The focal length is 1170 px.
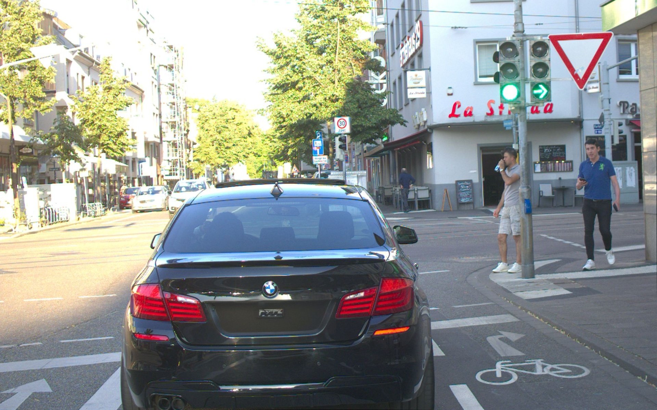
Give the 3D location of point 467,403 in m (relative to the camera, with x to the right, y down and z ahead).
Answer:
(0.93, 1.33, 7.76)

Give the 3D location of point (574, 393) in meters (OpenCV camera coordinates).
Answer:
(1.66, 1.28, 7.87)

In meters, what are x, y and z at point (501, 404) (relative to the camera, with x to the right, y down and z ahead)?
(1.14, 1.32, 7.67)

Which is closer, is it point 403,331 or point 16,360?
point 403,331

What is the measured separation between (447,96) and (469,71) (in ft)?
4.23

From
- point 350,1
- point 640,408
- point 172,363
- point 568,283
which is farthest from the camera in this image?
point 350,1

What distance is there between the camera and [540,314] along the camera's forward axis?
39.2ft

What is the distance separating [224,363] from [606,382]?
3.21 meters

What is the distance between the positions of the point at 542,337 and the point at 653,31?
25.0 feet

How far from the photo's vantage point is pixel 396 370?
6.08 m

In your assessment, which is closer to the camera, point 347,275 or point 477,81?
point 347,275

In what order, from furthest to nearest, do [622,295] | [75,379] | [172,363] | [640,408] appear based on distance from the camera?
[622,295] → [75,379] → [640,408] → [172,363]

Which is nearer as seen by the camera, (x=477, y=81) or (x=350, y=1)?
(x=477, y=81)

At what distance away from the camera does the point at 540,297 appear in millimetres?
13369

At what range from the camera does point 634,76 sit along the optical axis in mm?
45562

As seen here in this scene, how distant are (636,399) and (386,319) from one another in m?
2.26

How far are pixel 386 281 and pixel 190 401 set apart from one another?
1.20m

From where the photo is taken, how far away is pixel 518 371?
8.77m

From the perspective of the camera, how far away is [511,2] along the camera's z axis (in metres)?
44.2

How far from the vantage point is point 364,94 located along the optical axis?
48158 millimetres

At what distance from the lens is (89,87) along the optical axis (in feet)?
259

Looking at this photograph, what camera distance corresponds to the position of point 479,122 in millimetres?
42569

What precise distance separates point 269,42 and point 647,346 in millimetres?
39595
